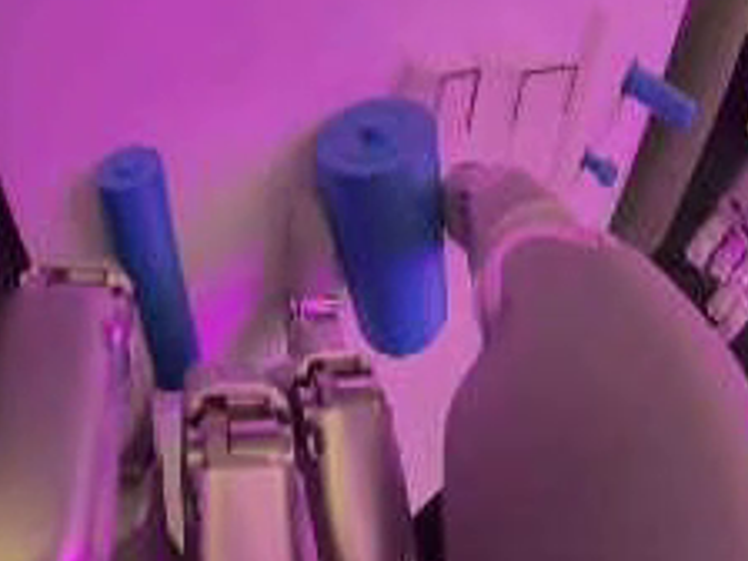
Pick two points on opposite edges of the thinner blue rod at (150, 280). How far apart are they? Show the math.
Real size ≈ 4.7 cm
Edge pixels: (124, 148), (173, 390)
Apparent size = √((173 - 124)² + (390 - 148)²) = 247 px
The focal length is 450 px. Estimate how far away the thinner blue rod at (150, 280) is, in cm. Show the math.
Depth = focal length · real size / apparent size = 450 · 4.7 / 247 = 8.6 cm
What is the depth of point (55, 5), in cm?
5.8
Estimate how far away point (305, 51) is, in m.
0.101
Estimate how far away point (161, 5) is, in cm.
7.3
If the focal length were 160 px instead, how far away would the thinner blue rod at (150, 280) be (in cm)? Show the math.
Depth = focal length · real size / apparent size = 160 · 4.7 / 247 = 3.0 cm
